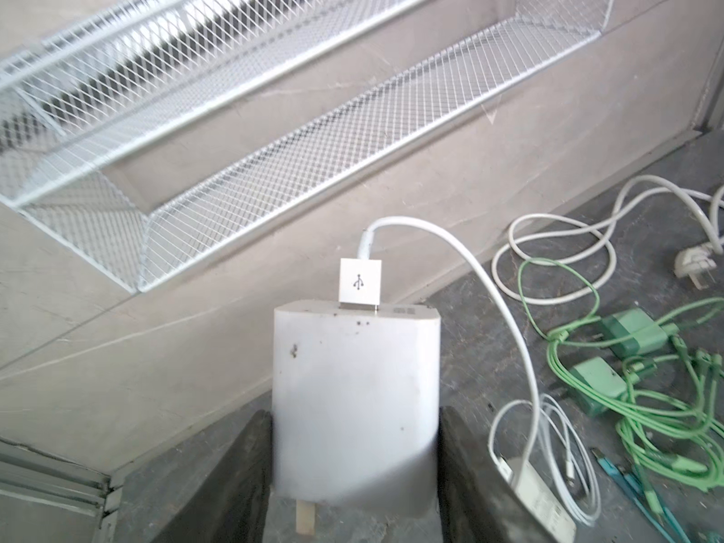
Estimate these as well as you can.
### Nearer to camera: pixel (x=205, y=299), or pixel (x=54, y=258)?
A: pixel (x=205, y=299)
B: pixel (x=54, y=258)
B

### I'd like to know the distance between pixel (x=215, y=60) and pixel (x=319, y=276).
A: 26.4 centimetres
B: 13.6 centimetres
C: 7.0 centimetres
A

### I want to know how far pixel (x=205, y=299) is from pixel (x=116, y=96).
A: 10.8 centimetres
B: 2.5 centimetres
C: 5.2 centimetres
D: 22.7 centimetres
D

